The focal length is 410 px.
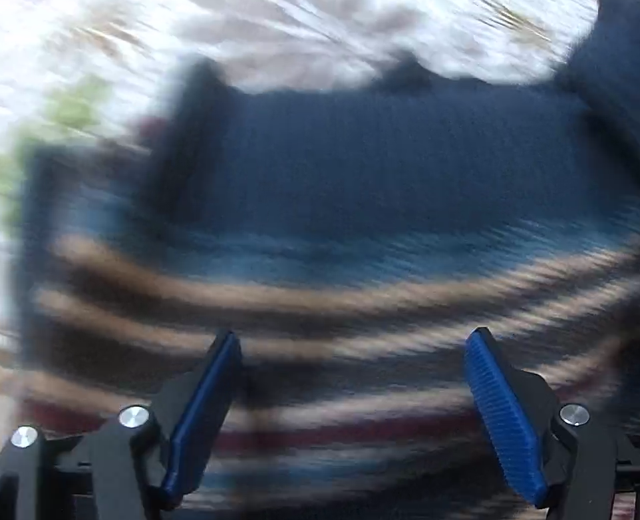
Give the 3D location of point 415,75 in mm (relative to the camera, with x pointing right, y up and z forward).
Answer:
(51, 100, 202)

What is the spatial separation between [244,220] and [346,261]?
0.039 meters

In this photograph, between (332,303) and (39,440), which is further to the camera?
(332,303)

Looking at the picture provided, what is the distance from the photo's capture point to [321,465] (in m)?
0.112

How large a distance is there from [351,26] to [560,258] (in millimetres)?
186

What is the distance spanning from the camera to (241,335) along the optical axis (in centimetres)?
12.5

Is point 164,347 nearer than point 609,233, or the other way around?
point 164,347

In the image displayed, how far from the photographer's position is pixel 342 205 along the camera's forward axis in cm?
14.6

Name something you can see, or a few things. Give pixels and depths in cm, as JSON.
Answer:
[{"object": "small knitted sweater", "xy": [387, 201], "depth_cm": 14.7}]

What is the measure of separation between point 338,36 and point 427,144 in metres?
0.111

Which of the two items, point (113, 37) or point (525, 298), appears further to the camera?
point (113, 37)

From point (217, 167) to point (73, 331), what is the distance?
8.0 centimetres

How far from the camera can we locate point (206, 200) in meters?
0.143

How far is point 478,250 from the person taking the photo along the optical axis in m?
0.140

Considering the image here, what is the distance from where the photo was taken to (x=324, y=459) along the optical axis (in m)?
0.112

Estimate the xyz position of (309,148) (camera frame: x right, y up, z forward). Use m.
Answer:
(-0.004, 0.043, 0.157)

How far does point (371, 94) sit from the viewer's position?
17.6 cm

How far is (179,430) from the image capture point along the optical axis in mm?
75
